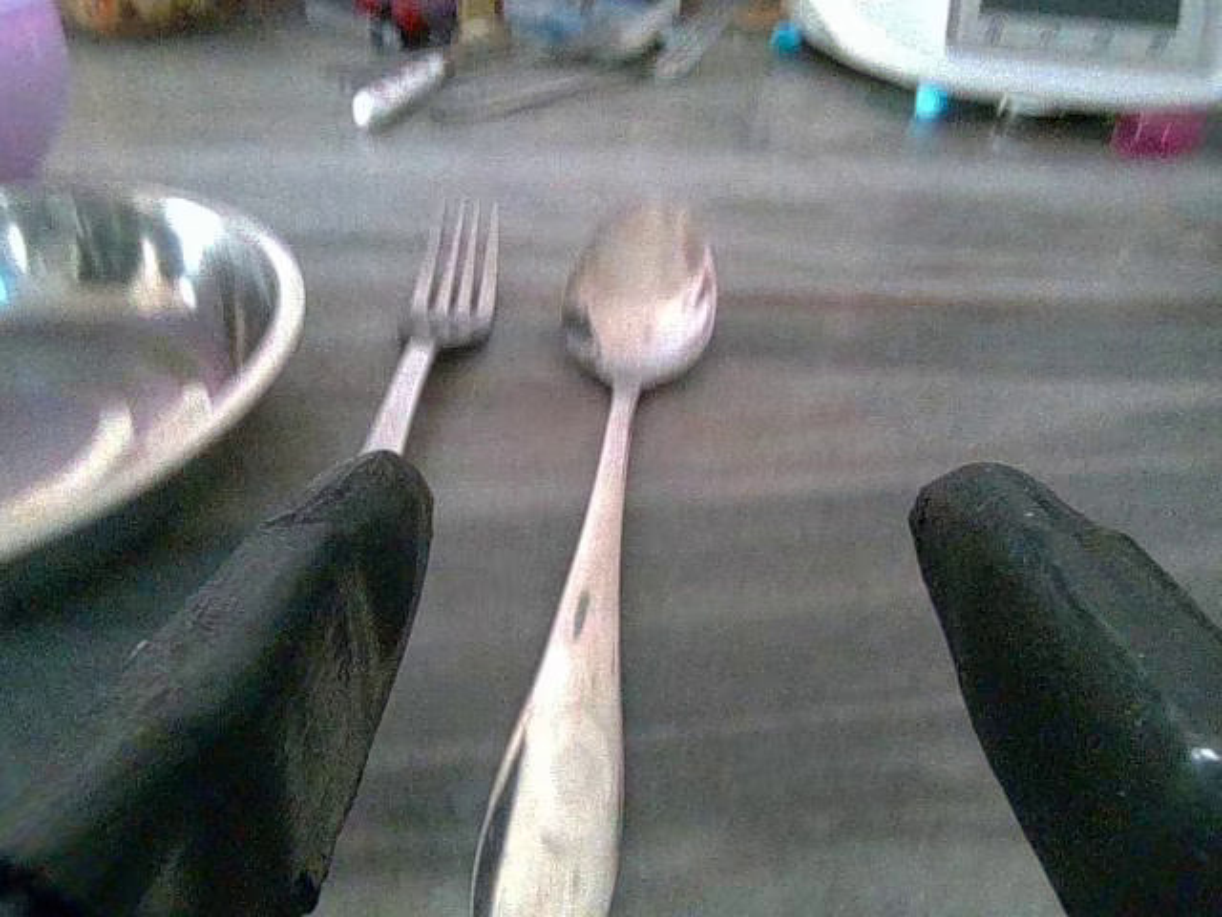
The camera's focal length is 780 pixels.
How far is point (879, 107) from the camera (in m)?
0.362
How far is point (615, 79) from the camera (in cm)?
37.6
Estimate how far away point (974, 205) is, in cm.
28.2
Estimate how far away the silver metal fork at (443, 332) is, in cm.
19.3
